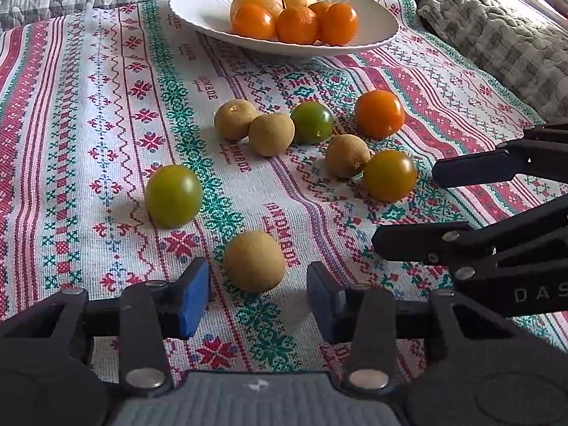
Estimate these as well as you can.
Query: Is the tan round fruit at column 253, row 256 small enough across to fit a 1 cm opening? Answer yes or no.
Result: no
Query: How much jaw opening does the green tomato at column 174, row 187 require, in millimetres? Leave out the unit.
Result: 27
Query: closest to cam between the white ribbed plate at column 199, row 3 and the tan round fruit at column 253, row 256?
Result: tan round fruit
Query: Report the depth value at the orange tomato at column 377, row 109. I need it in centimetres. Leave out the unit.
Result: 23.8
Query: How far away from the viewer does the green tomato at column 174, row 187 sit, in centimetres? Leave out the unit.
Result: 17.1
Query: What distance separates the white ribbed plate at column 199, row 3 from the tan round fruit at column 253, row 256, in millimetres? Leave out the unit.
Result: 272
